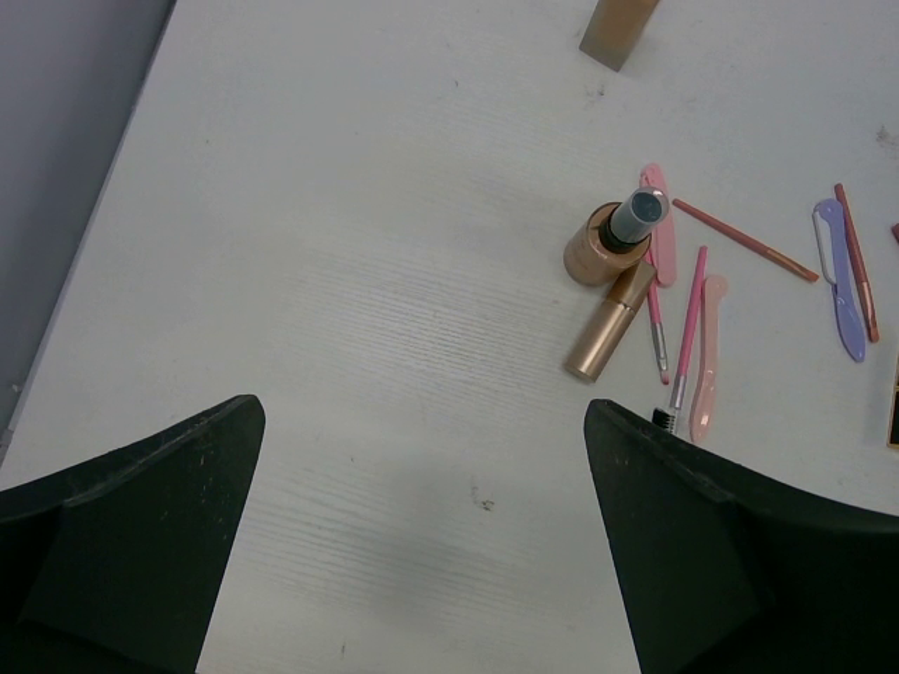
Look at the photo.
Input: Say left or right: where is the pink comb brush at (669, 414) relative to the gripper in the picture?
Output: right
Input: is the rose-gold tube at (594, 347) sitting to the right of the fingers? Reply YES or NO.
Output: YES
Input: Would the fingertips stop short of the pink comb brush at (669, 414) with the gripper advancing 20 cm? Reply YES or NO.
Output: NO
